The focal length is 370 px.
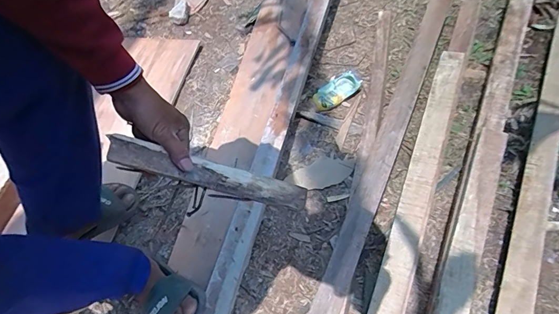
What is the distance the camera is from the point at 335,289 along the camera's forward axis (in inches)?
27.58

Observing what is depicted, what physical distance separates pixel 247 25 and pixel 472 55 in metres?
0.728

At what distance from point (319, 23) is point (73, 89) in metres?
0.767

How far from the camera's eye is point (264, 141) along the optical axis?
0.933 m

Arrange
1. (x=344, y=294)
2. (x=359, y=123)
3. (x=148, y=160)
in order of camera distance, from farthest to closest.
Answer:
(x=359, y=123) > (x=344, y=294) > (x=148, y=160)

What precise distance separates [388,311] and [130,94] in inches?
22.22

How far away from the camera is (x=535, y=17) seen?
103.0 centimetres

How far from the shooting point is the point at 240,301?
0.812 metres

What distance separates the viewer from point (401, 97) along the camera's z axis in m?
0.909

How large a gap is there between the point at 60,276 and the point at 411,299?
645 millimetres

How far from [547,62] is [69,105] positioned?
3.781 feet

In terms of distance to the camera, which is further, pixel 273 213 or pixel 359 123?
pixel 359 123

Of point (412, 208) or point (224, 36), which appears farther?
point (224, 36)

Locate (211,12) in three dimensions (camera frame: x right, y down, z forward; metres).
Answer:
(-0.254, -0.536, 1.370)

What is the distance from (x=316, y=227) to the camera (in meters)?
0.878

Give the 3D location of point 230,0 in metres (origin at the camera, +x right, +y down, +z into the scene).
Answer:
(-0.187, -0.593, 1.399)

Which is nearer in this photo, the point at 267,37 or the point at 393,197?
the point at 393,197

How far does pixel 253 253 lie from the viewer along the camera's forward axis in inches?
33.81

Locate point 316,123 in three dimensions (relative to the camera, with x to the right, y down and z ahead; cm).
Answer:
(10.5, -9.4, 103.2)

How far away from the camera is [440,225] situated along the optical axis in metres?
0.827

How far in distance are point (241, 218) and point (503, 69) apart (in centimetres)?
74.7

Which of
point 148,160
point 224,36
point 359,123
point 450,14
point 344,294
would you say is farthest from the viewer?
point 224,36

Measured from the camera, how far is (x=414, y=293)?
2.473 feet
